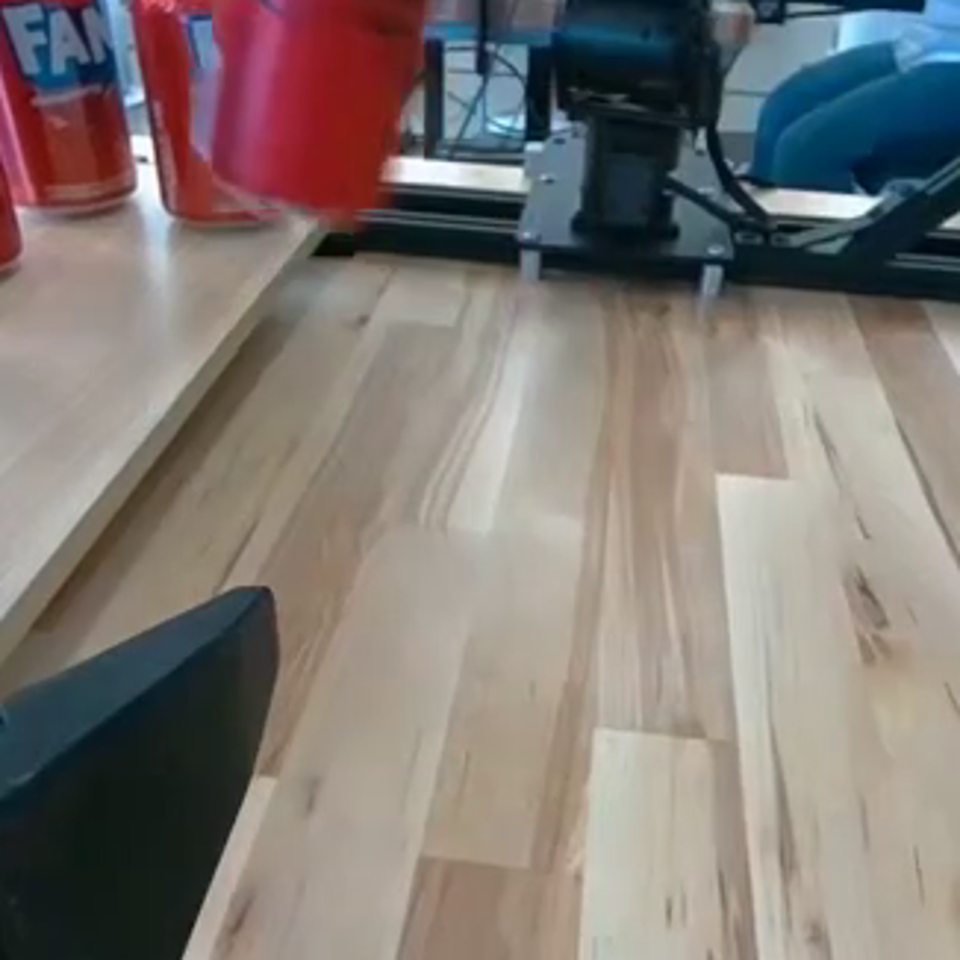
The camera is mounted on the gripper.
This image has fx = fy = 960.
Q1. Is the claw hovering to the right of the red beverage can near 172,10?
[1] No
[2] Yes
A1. 2

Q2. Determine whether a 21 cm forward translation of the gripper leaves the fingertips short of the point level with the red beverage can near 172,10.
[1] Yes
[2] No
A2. 1

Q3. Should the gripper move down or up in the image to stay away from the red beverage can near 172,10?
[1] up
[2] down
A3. 2

